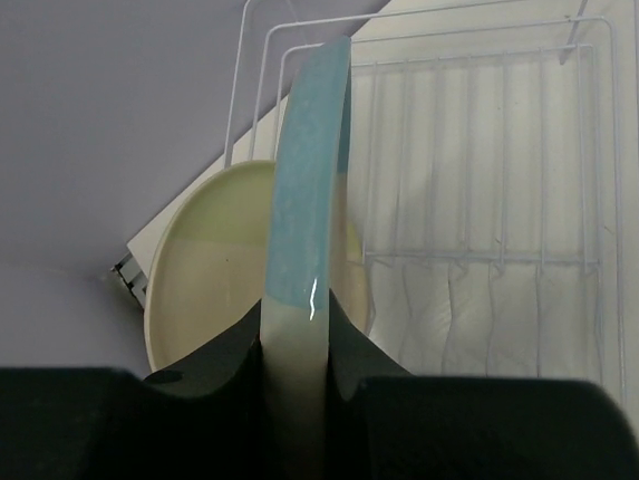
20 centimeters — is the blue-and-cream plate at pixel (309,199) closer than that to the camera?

Yes.

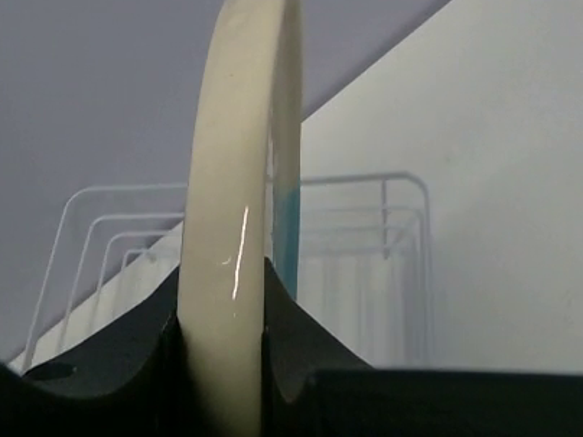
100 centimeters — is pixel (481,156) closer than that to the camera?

Yes.

